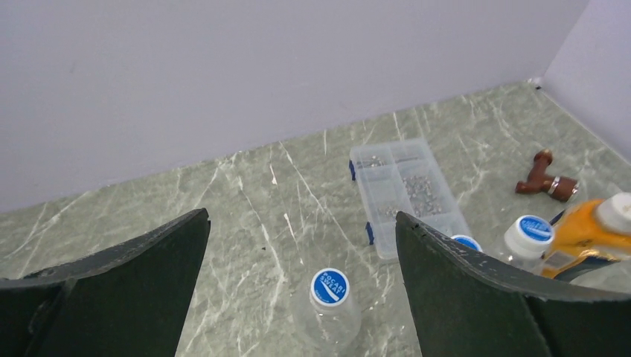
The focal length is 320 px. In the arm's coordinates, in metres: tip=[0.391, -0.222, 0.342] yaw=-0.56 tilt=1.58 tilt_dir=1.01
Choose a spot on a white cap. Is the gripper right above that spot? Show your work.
White cap: pixel (614, 208)
Going straight down, the gripper lands: below the picture
Gap right in the picture ≈ 0.260 m
Gap up in the picture ≈ 0.077 m
Picture right, in the arm's axes = (cos(yaw), sin(yaw)) = (cos(-0.56), sin(-0.56)) = (0.847, -0.531)
Picture up, in the arm's axes = (-sin(yaw), cos(yaw)) = (0.531, 0.847)
Move = gap right · picture right + gap up · picture up = 0.260 · (0.847, -0.531) + 0.077 · (0.531, 0.847) = (0.261, -0.073) m
Target = tip + move = (0.391, -0.222) + (0.261, -0.073) = (0.652, -0.295) m
Distance to move = √(0.261² + (-0.073)²) = 0.271 m
Lined up (within 0.02 m)? 0.271 ≥ 0.02, so no
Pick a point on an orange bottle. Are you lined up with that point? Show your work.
Orange bottle: pixel (592, 227)
Going straight down, the gripper lands: below the picture
Gap right in the picture ≈ 0.256 m
Gap up in the picture ≈ 0.073 m
Picture right, in the arm's axes = (cos(yaw), sin(yaw)) = (cos(-0.56), sin(-0.56)) = (0.847, -0.531)
Picture up, in the arm's axes = (-sin(yaw), cos(yaw)) = (0.531, 0.847)
Move = gap right · picture right + gap up · picture up = 0.256 · (0.847, -0.531) + 0.073 · (0.531, 0.847) = (0.256, -0.074) m
Target = tip + move = (0.391, -0.222) + (0.256, -0.074) = (0.647, -0.296) m
Distance to move = √(0.256² + (-0.074)²) = 0.266 m
Lined up (within 0.02 m)? 0.266 ≥ 0.02, so no
